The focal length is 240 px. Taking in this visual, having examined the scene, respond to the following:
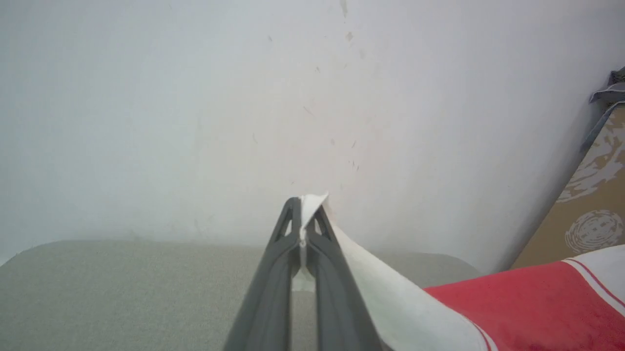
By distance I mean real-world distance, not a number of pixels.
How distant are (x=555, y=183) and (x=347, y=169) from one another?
0.923 meters

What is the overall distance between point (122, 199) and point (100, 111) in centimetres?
20.7

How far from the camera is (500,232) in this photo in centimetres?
95.8

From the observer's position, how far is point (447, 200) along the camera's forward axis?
819 millimetres

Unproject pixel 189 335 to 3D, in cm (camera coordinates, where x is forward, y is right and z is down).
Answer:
(32.0, -16.4, 22.4)

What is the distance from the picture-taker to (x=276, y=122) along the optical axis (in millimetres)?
588

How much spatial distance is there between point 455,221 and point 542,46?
0.616m

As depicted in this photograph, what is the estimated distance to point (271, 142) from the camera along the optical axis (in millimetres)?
603

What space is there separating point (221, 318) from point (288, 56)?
520 mm

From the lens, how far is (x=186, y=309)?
35.5cm

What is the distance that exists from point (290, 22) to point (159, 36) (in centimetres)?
26.8

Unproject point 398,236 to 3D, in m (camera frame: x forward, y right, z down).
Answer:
(0.827, 0.298, 0.227)

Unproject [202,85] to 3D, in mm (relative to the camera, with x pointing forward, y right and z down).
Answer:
(521, -236, -184)

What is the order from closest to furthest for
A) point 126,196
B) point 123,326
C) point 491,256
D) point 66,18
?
point 123,326 < point 66,18 < point 126,196 < point 491,256

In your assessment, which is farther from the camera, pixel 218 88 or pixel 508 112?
pixel 508 112

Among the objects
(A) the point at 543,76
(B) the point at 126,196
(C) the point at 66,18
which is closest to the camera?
(C) the point at 66,18

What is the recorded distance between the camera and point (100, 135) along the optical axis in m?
0.508

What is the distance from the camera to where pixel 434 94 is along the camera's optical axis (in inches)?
26.12

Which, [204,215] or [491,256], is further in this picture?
[491,256]

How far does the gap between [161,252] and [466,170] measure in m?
0.877

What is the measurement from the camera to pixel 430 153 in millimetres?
729

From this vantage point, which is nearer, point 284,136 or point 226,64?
point 226,64

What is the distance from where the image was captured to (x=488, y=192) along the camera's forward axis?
855 millimetres
